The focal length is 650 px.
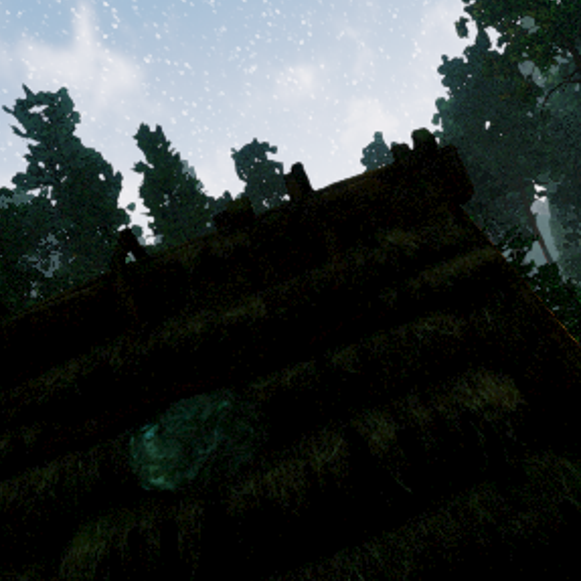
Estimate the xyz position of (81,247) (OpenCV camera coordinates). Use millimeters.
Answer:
(-20006, -4287, 63259)

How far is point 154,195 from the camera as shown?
6818 centimetres

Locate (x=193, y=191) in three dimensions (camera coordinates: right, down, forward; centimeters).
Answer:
(-988, -1038, 6662)

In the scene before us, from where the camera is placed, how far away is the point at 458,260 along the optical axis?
5146 mm

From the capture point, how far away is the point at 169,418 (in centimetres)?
476

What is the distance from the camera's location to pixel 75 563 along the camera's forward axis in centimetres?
421

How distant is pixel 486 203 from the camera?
7332 centimetres

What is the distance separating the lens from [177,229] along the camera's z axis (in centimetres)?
6539

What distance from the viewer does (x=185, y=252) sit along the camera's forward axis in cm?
669

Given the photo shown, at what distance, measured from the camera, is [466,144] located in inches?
2934

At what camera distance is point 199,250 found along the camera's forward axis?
6650 millimetres

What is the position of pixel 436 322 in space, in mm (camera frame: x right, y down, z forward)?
(1071, 225, 4706)
